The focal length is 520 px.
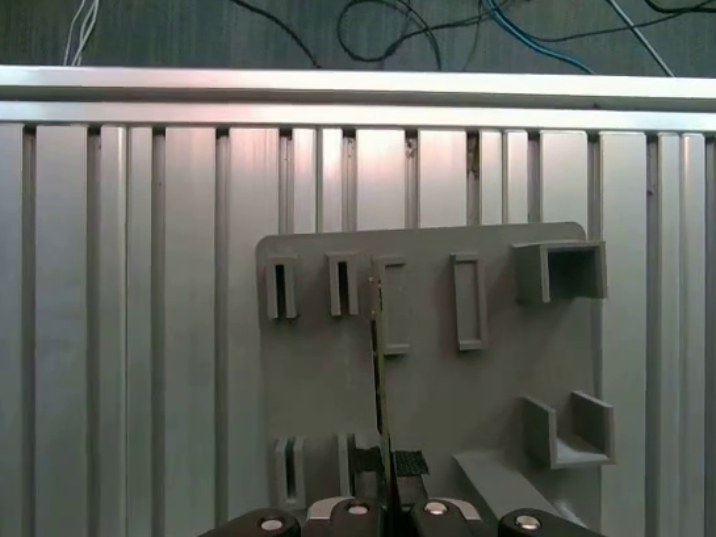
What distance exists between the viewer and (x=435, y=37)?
117.8cm

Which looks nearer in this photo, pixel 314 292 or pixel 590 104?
pixel 314 292

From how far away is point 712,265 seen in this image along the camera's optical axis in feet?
1.13

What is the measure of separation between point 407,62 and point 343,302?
3.280 ft

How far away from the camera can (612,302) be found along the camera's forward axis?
13.25 inches

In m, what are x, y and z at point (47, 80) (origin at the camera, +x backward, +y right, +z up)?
(-0.318, -0.192, 0.116)

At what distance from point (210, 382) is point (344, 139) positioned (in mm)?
175

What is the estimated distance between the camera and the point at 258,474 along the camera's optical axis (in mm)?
322

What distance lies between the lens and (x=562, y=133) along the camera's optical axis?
0.34m

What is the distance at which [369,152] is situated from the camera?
330 millimetres

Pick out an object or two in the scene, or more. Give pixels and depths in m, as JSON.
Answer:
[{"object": "slatted tabletop", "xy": [93, 345], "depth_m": 0.320}, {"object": "grey fixture tray", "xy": [460, 385], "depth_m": 0.323}]

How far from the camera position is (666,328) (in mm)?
338

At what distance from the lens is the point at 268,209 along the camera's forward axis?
0.33 meters

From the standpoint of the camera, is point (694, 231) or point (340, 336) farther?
point (694, 231)

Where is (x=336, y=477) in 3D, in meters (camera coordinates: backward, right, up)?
(-0.315, -0.013, -0.127)

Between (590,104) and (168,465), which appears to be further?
(590,104)

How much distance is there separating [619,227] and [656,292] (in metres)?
0.05

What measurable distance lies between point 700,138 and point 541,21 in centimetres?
99.9
